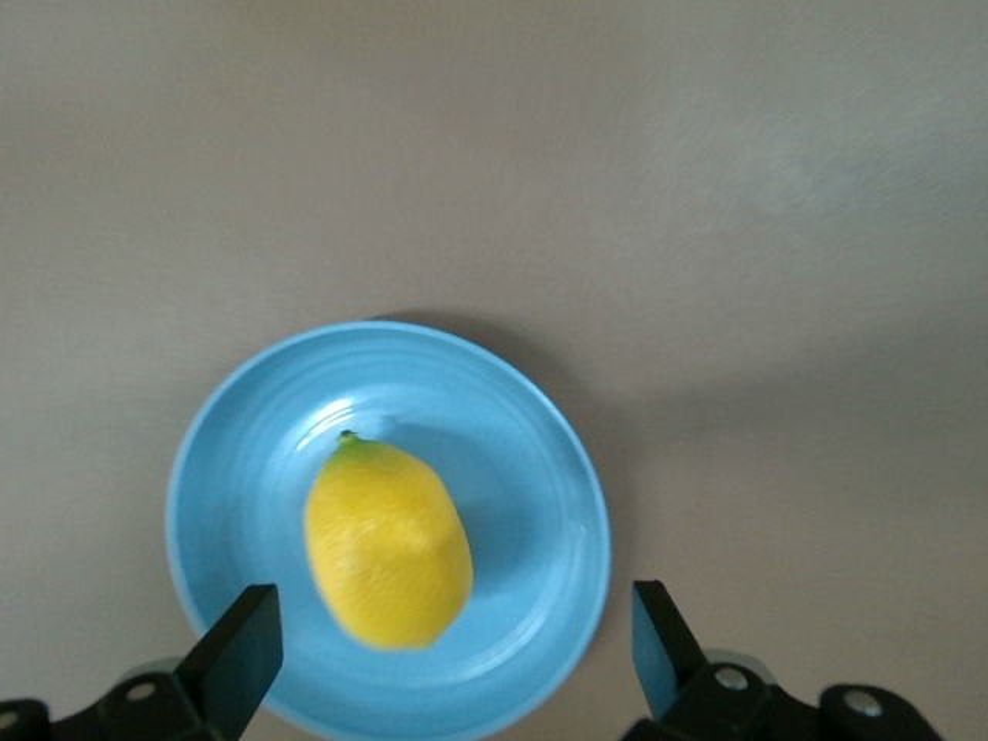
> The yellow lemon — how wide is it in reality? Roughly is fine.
74 millimetres.
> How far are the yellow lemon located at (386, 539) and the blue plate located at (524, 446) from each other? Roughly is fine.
74 millimetres.
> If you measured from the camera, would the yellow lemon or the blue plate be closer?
The yellow lemon.
